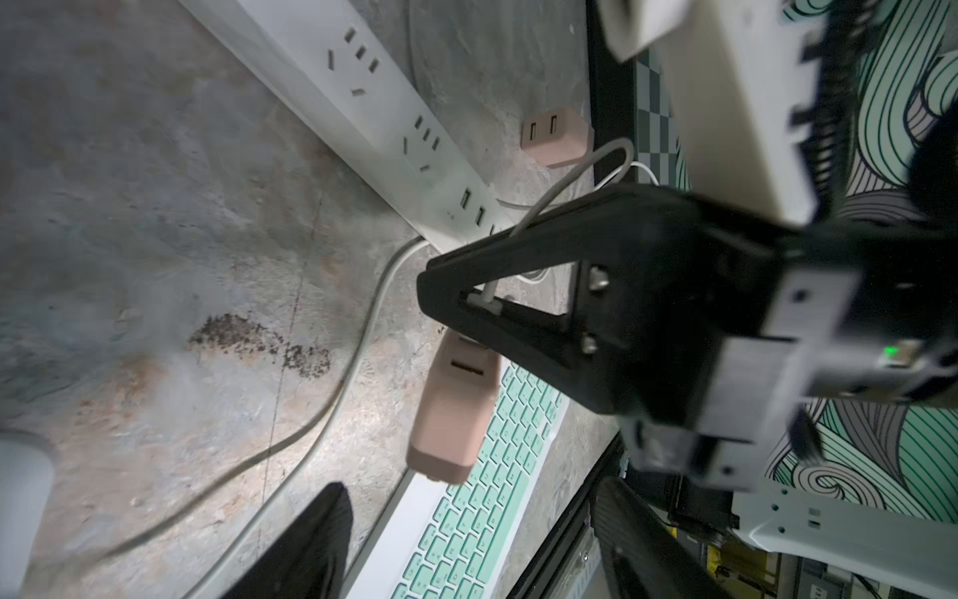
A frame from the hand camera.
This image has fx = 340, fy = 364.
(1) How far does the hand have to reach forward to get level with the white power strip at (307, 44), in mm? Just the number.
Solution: 89
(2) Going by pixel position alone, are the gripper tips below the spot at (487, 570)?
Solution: no
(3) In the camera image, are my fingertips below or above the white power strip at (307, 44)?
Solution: below
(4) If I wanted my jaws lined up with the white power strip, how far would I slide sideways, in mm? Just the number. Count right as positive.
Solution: -61
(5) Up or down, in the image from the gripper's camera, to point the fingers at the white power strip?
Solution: up
